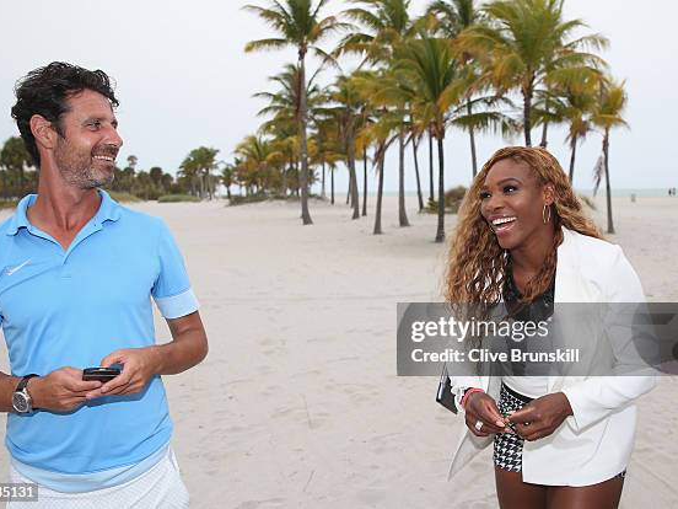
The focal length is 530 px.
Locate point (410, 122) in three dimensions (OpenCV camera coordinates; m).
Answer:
(2.23, -4.10, 16.37)

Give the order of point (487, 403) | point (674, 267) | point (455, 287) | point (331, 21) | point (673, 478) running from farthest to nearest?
1. point (331, 21)
2. point (674, 267)
3. point (673, 478)
4. point (455, 287)
5. point (487, 403)

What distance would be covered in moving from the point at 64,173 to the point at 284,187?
48.8 metres

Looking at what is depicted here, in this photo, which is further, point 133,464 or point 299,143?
point 299,143

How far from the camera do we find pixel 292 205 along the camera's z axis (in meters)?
43.6

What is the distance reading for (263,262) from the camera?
42.3ft

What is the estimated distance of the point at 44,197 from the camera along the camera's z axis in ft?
5.40

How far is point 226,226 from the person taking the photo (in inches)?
988

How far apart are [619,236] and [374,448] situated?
1730 cm

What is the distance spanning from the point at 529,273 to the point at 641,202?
51648 millimetres

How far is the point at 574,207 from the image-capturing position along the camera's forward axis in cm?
194

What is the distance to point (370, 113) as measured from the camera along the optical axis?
2822cm

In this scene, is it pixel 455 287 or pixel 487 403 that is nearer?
pixel 487 403

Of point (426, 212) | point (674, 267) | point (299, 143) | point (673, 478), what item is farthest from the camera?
point (299, 143)

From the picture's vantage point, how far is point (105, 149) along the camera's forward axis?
1651 millimetres

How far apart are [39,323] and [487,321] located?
1538 mm

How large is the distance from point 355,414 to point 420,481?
1059 millimetres

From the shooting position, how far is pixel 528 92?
15.2 metres

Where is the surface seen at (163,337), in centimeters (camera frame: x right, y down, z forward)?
(-224, 106, 669)

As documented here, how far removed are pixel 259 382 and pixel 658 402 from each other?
3.52 m

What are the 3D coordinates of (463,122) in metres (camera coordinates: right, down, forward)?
(3.78, -4.01, 16.04)

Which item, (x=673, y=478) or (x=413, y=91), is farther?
(x=413, y=91)

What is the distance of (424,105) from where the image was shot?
52.0ft
